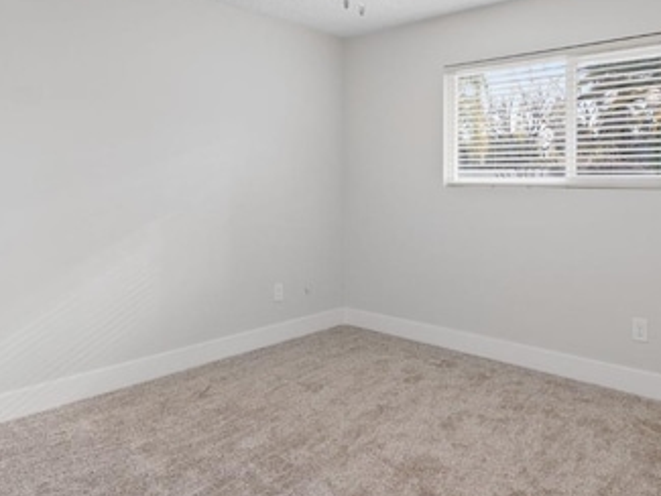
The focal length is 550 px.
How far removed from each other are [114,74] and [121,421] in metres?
1.85

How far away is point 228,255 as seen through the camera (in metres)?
3.78

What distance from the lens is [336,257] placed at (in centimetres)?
453

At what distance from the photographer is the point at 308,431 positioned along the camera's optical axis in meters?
2.71

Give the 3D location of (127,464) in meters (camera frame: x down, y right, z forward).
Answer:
(0.87, -0.83, 2.44)

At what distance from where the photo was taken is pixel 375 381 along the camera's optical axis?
10.9 ft

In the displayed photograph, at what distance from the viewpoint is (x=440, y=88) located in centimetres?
382

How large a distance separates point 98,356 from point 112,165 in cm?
106

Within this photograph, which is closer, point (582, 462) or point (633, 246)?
point (582, 462)

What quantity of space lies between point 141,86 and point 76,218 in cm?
85

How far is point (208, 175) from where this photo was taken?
360cm

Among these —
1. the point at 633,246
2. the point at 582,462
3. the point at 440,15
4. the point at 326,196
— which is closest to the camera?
the point at 582,462

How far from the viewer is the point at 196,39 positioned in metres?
3.41

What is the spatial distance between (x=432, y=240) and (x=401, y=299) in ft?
1.76

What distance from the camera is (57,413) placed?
297 centimetres

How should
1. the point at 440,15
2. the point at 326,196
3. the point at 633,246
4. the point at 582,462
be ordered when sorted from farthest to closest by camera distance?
the point at 326,196
the point at 440,15
the point at 633,246
the point at 582,462

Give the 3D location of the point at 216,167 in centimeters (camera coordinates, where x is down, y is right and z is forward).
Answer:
(-55, -75, 364)

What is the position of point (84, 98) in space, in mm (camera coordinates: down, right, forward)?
(-827, -1339, 2968)

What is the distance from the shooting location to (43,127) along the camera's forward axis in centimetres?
285

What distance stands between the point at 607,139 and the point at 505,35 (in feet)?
3.10

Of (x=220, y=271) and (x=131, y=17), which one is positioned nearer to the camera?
(x=131, y=17)

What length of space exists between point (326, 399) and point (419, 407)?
50cm

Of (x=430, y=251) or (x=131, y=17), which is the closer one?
(x=131, y=17)
